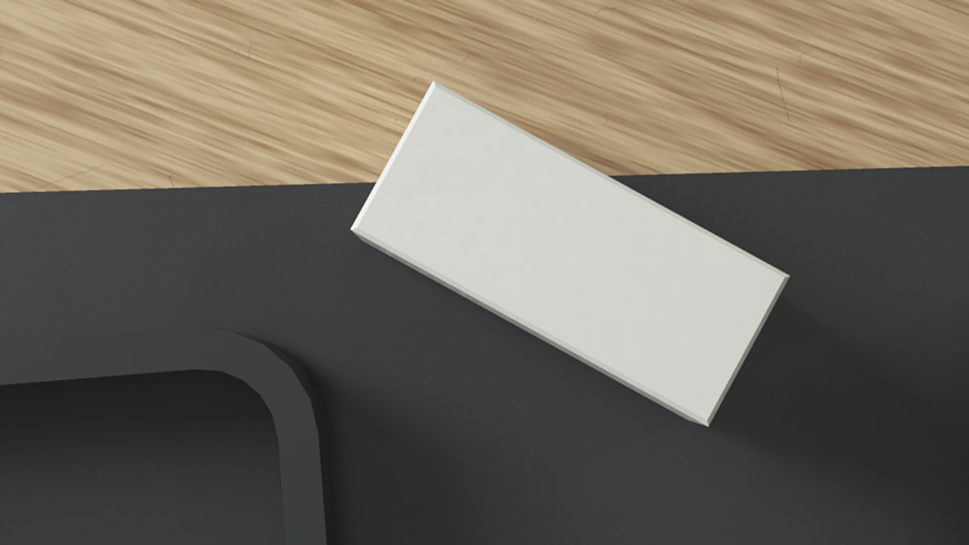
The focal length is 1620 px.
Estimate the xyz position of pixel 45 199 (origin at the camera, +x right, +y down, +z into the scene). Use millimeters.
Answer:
(-82, -14, 305)

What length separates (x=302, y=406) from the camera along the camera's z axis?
284 millimetres

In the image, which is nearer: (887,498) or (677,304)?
(677,304)

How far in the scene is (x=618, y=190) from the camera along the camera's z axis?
276 mm

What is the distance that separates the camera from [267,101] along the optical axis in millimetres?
309

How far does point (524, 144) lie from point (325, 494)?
71mm

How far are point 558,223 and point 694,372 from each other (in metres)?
0.034

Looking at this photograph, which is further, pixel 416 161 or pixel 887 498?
pixel 887 498

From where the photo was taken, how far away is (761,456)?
30.4 cm

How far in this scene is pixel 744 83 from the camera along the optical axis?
12.19 inches

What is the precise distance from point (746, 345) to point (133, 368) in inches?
4.18

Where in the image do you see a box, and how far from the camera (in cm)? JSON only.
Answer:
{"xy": [569, 254], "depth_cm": 27.5}

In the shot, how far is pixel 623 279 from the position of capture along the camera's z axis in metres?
0.275

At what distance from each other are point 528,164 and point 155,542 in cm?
9.9

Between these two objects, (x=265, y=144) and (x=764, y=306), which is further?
(x=265, y=144)

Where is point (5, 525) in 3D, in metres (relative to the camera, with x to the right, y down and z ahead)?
(-0.088, 0.047, 0.299)

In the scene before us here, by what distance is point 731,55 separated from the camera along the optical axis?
0.310 m

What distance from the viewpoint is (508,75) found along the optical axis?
0.309 metres
